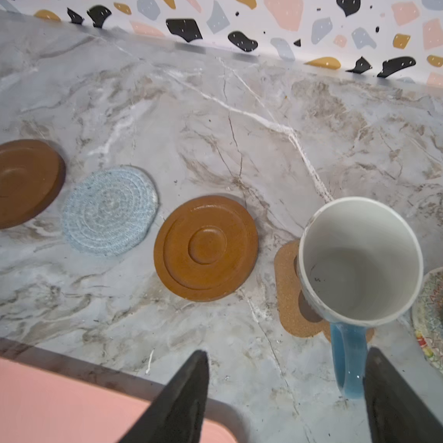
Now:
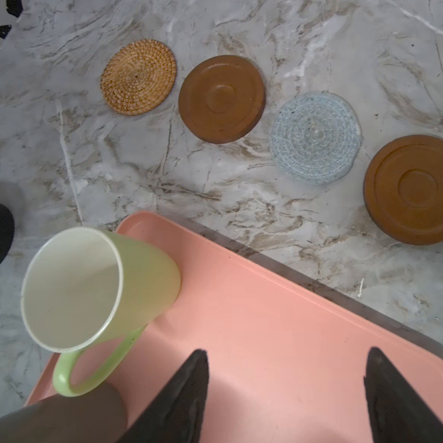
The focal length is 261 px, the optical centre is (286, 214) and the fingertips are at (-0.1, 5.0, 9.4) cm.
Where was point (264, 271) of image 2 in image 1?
[32, 370]
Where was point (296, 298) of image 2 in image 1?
[70, 395]
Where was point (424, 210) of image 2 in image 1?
[212, 265]
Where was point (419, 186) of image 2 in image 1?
[209, 243]
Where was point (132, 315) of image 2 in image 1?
out of view
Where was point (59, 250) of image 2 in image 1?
out of view
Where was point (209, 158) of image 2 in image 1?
out of view
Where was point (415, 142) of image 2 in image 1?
[204, 203]
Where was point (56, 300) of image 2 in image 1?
out of view
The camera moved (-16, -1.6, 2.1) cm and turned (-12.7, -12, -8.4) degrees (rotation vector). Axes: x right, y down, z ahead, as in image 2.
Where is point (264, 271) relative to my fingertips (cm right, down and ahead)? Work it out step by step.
Match in image 1: (32, 370)
Lens distortion: small
With the camera's turn undone = (32, 370) rotated by (12.7, 12, 8.4) degrees = (124, 257)
Parallax in x = 124 - 264 = -140 px
Pixels from centre = 124 - 286 = -162 px
Depth = (focal length × move right - pixels from centre × move ahead) / parallax = (261 × (-16) - (-162) × 2.1) / (-140) = (-4176 - (-340.2)) / (-140) = -3835.8 / (-140) = 27.4 cm
Right of the camera ≈ -2.3 cm
Down from the camera ≈ 5.6 cm
Offset = (right, down, depth) - fingertips = (-2.3, 5.6, 27.4) - (-0.1, 5.0, 9.4) = (-2.2, 0.6, 18.0) cm
Would the fingertips close on that exact spot? no
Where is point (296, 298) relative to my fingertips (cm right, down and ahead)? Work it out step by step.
Match in image 1: (70, 395)
Lens distortion: small
With the camera's turn undone = (70, 395) rotated by (12.7, 12, 8.4) degrees = (150, 281)
Parallax in x = 150 - 296 = -146 px
Pixels from centre = 150 - 286 = -136 px
Depth = (focal length × move right - pixels from centre × move ahead) / parallax = (261 × (-16) - (-136) × 2.1) / (-146) = (-4176 - (-285.6)) / (-146) = -3890.4 / (-146) = 26.6 cm
Right of the camera ≈ 1.0 cm
Down from the camera ≈ 8.1 cm
Offset = (right, down, depth) - fingertips = (1.0, 8.1, 26.6) - (-0.1, 5.0, 9.4) = (1.1, 3.1, 17.2) cm
Would the fingertips close on that exact spot? no
